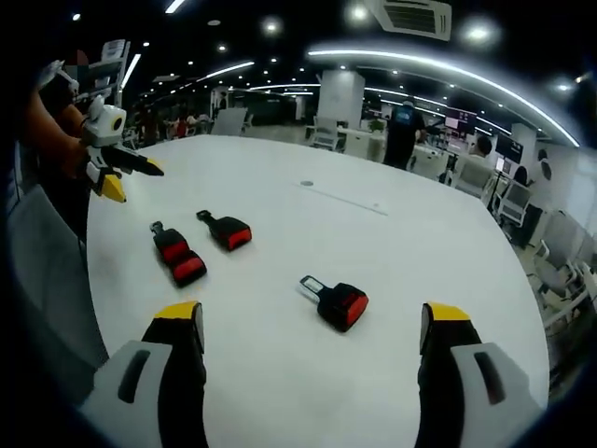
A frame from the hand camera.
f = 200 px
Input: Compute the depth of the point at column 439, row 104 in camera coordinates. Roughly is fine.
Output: 4052 mm
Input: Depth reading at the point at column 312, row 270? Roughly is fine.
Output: 284 mm
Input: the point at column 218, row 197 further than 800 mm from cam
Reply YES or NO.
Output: NO
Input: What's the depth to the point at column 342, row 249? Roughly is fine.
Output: 334 mm
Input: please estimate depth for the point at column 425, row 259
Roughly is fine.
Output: 320 mm
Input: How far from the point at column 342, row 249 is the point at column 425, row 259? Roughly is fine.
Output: 167 mm
